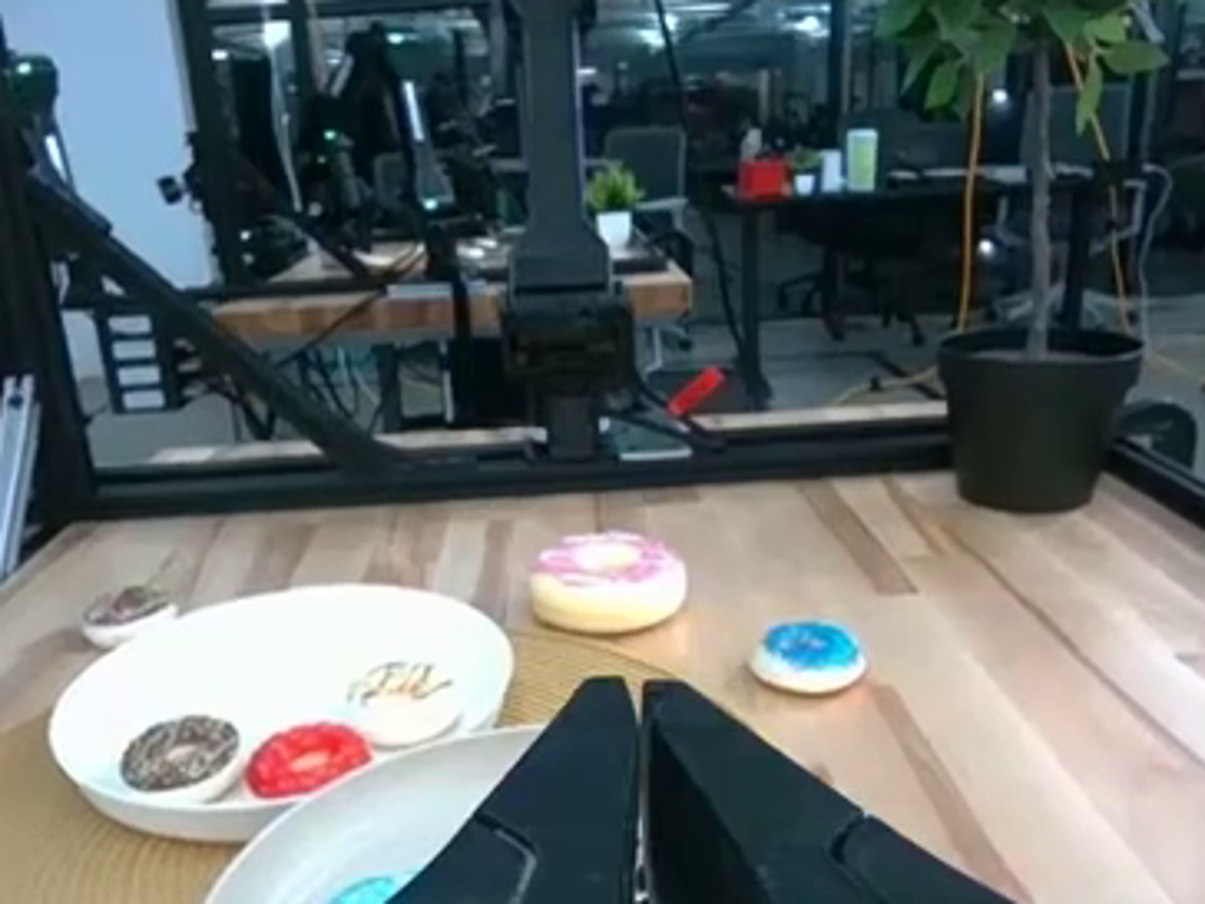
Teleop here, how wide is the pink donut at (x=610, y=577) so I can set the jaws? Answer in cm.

7.7

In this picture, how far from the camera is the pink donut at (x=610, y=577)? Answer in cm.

54.4

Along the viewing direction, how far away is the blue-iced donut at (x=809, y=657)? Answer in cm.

47.8

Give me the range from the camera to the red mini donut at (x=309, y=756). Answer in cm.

40.9

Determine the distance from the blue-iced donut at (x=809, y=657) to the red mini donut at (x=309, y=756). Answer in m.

0.219

